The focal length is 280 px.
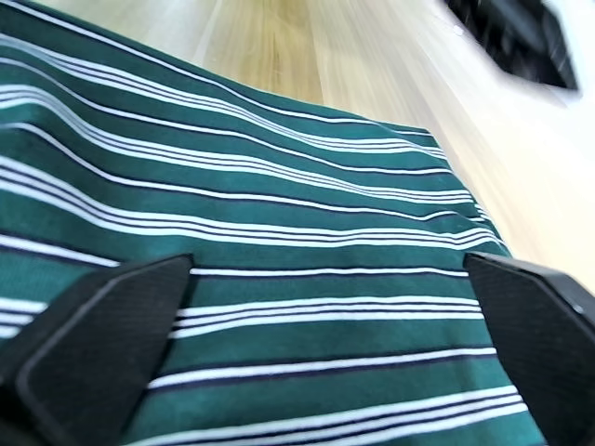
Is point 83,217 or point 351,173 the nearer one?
point 83,217

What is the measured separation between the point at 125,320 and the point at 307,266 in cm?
7.0

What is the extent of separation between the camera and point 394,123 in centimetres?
24.9

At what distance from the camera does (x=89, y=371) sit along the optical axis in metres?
0.054

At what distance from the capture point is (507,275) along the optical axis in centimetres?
7.4

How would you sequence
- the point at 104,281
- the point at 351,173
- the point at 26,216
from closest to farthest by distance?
the point at 104,281 < the point at 26,216 < the point at 351,173

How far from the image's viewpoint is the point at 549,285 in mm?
60

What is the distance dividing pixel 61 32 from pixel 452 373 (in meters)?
0.237

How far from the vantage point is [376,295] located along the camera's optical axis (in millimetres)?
121

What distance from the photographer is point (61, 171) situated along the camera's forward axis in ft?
0.319

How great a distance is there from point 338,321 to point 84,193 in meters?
0.104

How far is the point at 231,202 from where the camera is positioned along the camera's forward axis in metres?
0.124

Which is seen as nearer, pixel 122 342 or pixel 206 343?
pixel 122 342

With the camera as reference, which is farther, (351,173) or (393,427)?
(351,173)

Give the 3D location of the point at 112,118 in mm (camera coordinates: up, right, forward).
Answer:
(54, -85, 126)

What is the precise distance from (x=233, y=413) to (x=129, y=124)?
127mm

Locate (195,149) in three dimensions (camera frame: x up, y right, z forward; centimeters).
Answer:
(4.3, -5.1, 13.5)

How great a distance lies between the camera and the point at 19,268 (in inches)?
3.23

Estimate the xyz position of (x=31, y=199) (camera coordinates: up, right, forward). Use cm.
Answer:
(1.3, -8.5, 8.7)

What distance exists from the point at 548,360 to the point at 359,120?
19.1cm

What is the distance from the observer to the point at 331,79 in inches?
9.97

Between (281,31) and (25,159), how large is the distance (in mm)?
259

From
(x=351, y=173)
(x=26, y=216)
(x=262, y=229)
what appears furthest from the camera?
(x=351, y=173)
